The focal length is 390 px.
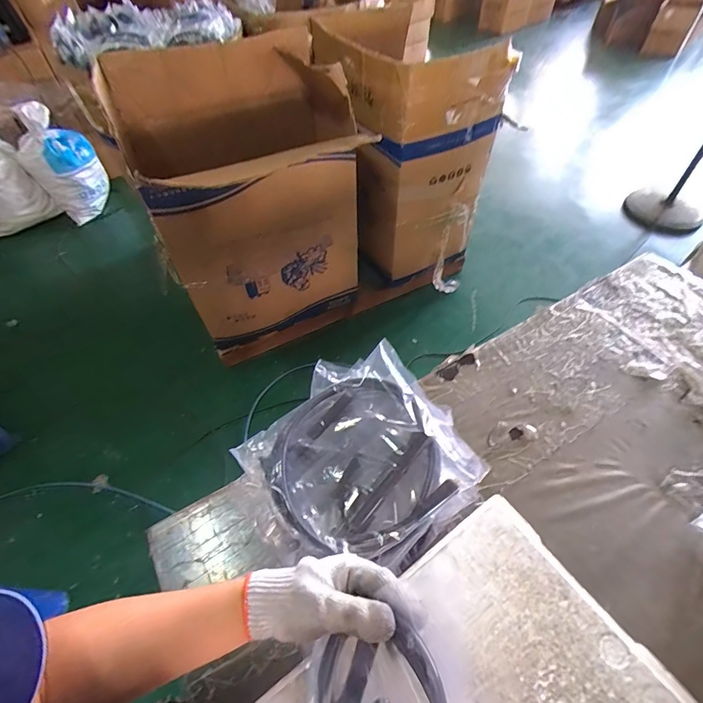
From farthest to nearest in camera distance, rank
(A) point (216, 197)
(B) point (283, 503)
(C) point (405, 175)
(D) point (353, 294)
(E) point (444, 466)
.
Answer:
(D) point (353, 294) → (C) point (405, 175) → (A) point (216, 197) → (E) point (444, 466) → (B) point (283, 503)

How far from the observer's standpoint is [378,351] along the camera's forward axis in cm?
61.6

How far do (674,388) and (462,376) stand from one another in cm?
38.1

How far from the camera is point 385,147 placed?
1.166 m

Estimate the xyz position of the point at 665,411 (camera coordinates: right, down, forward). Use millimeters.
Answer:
(555, 106, 686)

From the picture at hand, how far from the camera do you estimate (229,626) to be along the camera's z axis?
1.147ft

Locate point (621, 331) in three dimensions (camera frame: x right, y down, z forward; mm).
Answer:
(552, -41, 794)

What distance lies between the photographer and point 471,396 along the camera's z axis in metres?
0.715

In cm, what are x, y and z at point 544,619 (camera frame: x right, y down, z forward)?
(22.8, 31.6, 45.8)

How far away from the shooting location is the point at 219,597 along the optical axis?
35.6 cm

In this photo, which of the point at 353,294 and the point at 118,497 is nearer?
the point at 118,497

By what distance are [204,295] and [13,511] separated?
1.007 metres

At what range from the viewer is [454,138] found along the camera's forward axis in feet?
4.199

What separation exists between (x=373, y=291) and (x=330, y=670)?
1.458 meters

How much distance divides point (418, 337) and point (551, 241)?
3.219 ft

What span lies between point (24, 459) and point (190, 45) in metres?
1.545

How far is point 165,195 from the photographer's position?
107.4 centimetres

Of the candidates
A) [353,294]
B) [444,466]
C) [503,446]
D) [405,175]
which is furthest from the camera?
[353,294]

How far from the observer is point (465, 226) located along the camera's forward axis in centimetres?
161.8

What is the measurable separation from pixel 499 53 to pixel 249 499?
136.8 cm

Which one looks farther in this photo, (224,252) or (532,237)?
(532,237)

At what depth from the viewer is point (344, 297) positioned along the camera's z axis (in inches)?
65.96

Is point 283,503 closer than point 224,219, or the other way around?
point 283,503
